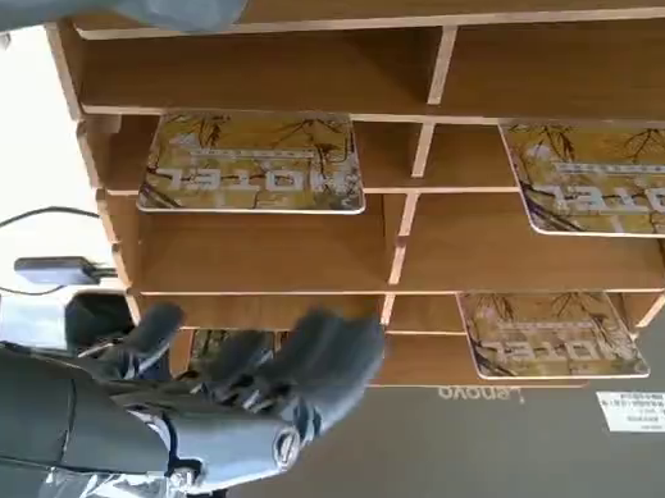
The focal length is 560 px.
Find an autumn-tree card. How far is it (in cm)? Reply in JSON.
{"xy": [555, 336], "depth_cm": 19.2}
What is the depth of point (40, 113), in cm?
29.3
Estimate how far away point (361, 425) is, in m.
0.385
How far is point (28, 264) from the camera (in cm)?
53.4
